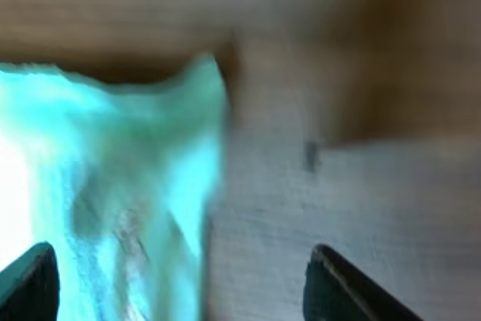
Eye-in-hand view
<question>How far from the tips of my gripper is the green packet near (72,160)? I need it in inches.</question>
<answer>The separation between the fingertips and the green packet near (72,160) measures 1.8 inches.</answer>
